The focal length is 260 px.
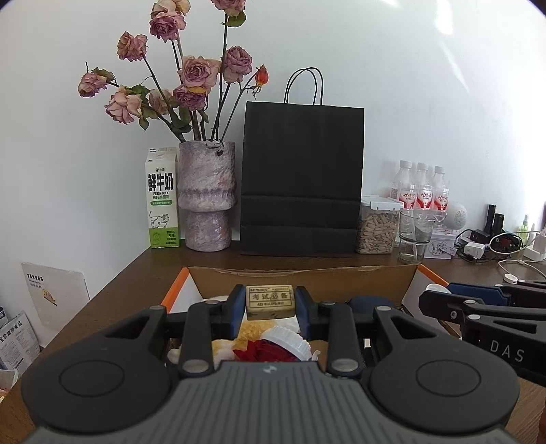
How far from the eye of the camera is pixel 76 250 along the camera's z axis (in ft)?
2.18

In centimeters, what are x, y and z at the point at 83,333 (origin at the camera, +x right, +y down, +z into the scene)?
(-24.4, 13.6, 24.5)

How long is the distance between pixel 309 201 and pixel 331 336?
1.502ft

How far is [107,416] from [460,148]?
0.87 metres

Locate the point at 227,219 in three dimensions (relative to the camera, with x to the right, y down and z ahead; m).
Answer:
(-0.098, -0.020, 0.574)

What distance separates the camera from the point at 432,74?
0.53m

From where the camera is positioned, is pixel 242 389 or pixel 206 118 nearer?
pixel 242 389

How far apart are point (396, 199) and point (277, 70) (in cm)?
43.4

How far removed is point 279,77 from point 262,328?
0.56 m

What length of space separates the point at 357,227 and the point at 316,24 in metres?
0.54

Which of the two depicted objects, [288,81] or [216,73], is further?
[288,81]

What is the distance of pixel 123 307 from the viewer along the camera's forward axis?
0.32 meters

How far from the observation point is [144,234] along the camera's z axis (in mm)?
650

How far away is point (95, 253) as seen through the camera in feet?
2.19

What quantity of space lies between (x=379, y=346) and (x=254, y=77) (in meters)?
0.45

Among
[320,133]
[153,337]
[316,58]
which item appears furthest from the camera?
[316,58]

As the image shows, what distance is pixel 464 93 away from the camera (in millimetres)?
538

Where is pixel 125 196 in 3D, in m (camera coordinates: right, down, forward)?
(-0.404, -0.089, 0.622)

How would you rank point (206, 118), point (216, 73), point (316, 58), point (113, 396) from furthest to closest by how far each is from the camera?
point (316, 58), point (206, 118), point (216, 73), point (113, 396)

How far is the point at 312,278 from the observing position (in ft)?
1.02

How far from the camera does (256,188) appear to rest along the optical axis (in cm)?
51.5

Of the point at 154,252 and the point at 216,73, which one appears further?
the point at 154,252

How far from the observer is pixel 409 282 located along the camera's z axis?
32.8cm
